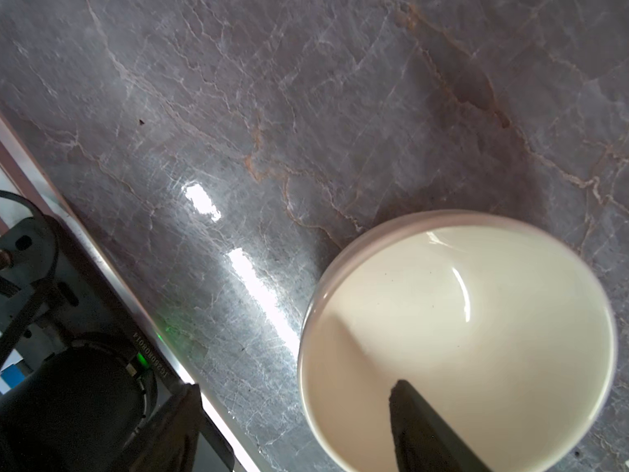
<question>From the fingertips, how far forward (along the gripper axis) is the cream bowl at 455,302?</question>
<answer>roughly 6.6 cm</answer>
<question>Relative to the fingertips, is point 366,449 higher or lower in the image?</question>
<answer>lower</answer>
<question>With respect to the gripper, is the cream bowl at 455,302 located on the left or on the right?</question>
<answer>right</answer>
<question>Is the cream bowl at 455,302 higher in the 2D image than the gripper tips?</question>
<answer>yes</answer>
